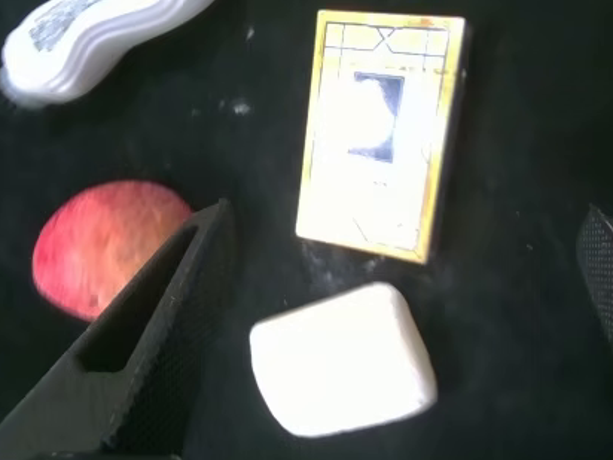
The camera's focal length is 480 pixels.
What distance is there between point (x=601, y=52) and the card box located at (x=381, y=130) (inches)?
3.5 in

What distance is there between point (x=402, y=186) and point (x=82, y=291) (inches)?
5.8 in

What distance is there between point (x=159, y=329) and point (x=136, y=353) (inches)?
0.2 in

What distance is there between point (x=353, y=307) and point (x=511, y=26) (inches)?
5.2 in

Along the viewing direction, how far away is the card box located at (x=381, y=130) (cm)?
19.7 cm

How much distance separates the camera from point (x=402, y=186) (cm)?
19.6 cm

